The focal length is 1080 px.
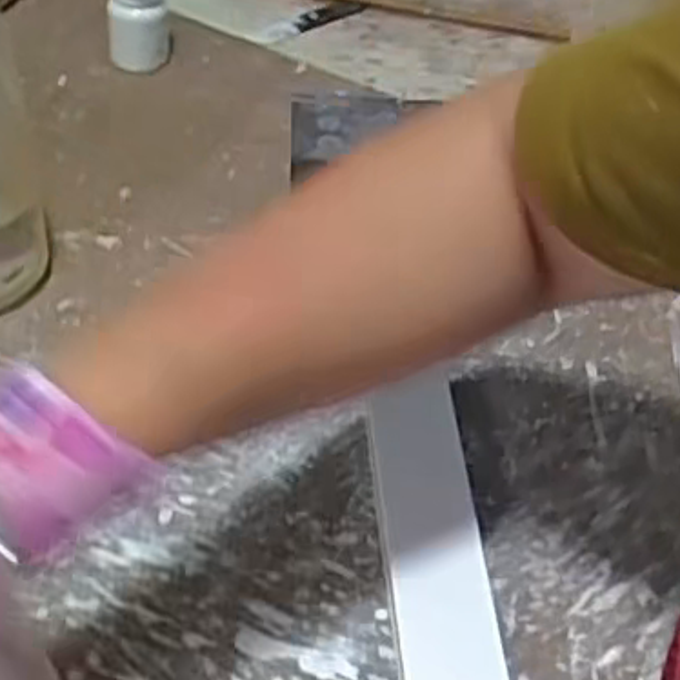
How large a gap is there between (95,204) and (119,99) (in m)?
0.11

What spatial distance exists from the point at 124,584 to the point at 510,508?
0.17 meters

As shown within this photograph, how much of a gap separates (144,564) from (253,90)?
35.8 centimetres

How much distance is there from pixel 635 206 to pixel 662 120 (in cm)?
3.1

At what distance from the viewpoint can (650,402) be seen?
53.5 centimetres

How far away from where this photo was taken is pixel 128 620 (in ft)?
1.42

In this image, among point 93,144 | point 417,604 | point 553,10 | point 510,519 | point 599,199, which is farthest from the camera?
point 553,10

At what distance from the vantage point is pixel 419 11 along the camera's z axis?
81.7cm

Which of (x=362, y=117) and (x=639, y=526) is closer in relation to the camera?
(x=639, y=526)

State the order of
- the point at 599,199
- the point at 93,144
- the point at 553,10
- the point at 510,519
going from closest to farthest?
the point at 599,199 → the point at 510,519 → the point at 93,144 → the point at 553,10

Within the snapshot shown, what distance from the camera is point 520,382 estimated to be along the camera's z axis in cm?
53.5

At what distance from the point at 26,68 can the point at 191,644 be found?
1.367ft

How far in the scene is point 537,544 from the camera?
0.47 m

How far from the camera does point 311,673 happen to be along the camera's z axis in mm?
423

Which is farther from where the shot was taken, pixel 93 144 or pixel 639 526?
pixel 93 144

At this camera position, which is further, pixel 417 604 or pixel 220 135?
pixel 220 135

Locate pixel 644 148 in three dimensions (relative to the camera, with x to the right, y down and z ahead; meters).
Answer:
(0.085, -0.053, 0.297)

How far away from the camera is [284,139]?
669mm

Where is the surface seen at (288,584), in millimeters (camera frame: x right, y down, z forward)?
(-21, 101, 449)

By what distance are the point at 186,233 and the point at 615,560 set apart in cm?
29.1

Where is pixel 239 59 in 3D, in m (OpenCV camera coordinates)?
(-0.069, -0.193, 0.738)

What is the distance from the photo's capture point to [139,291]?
57.9 cm

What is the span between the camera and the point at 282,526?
1.534 ft
